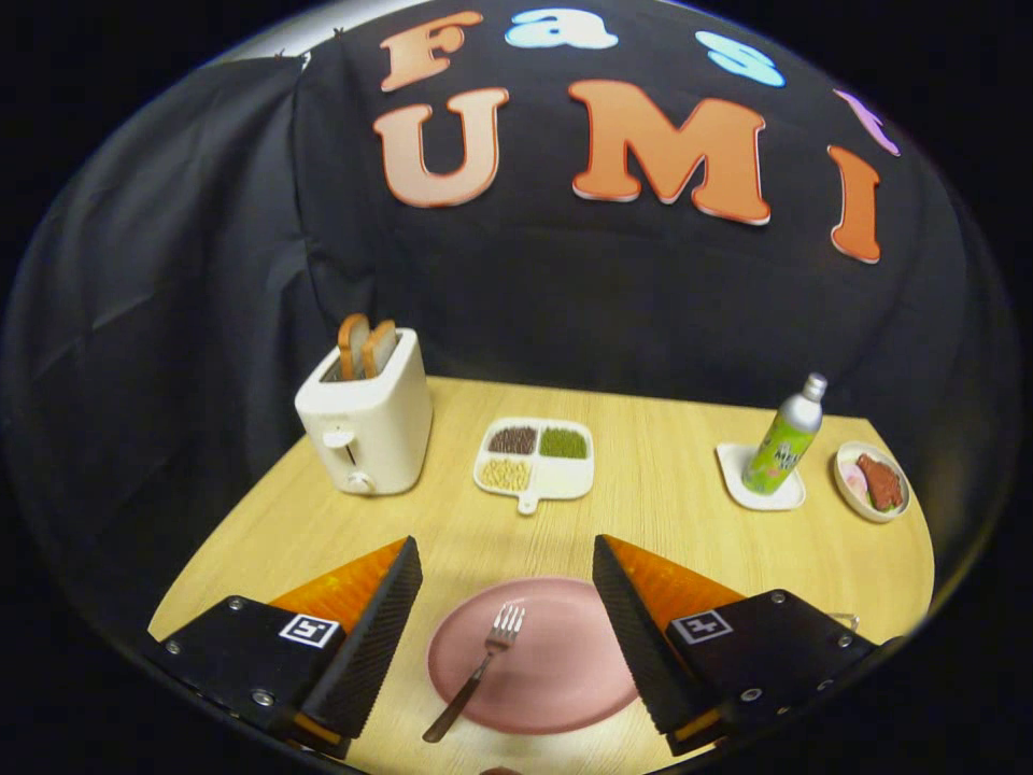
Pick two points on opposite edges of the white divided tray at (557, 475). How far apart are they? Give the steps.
Real size ≈ 16.2 cm
Edge pixels: (474, 461), (593, 471)
Size in pixels = √((593 − 474)² + (471 − 461)²) = 119 px
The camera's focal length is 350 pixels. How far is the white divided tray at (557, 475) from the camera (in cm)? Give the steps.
Distance = focal length × real size / size in pixels = 350 × 16.2 / 119 = 47.6 cm
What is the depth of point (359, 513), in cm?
40.8
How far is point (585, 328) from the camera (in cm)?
65.5
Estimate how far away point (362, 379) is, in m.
0.396
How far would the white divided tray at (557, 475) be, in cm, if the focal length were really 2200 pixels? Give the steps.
Distance = focal length × real size / size in pixels = 2200 × 16.2 / 119 = 299.5 cm
